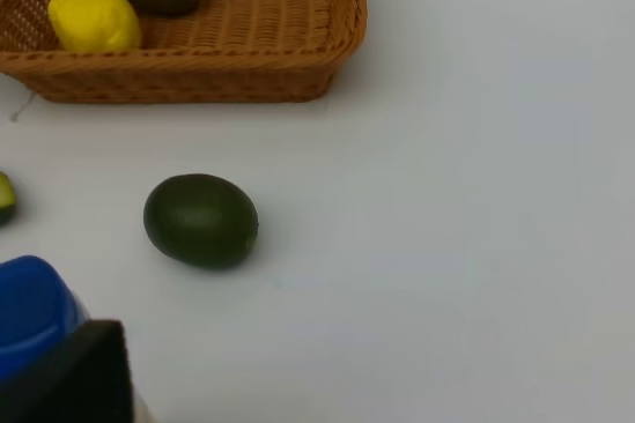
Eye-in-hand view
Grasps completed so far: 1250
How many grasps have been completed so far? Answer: 1250 grasps
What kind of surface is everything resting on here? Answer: Everything is resting on a plain, smooth white surface.
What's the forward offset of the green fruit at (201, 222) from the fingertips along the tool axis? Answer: 28.4 centimeters.
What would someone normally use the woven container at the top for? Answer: It is normally used for holding or carrying things such as fruit.
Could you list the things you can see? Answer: A wicker basket, a yellow lemon-like fruit, dark green fruit-like objects, a partly visible green and yellow-green item, and a blue object by a dark gripper part.
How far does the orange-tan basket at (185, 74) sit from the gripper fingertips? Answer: 43.8 centimeters.
